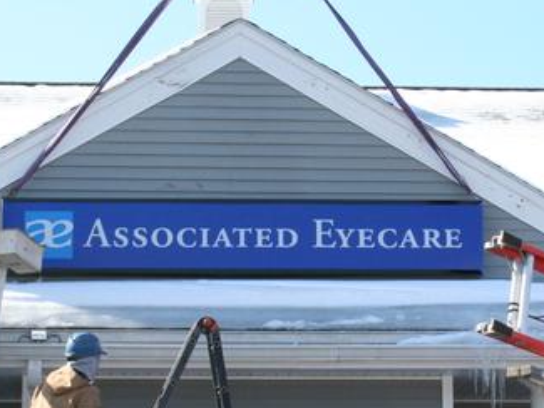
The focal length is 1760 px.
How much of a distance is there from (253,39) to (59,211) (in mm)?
2235

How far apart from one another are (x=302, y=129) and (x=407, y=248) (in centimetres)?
137

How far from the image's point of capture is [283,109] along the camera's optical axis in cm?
1500

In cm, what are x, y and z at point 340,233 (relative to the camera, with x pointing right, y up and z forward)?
(57, -24, 1461)

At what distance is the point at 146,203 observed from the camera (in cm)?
1460

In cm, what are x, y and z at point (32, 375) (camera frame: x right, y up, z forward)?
(-177, -127, 1309)

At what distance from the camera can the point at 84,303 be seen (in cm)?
1355

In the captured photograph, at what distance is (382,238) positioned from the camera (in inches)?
577

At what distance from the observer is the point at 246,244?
14.6 meters

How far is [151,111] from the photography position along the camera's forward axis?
14937 mm

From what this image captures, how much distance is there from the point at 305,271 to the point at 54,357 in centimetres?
246

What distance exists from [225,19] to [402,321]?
729 centimetres

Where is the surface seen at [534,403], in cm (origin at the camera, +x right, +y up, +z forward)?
(205, -156, 1367)

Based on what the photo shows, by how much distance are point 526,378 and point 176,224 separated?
540 centimetres

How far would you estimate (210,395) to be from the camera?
45.8 ft

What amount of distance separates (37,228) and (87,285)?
2.14ft

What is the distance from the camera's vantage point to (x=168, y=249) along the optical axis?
14500 mm

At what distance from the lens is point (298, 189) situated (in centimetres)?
1484
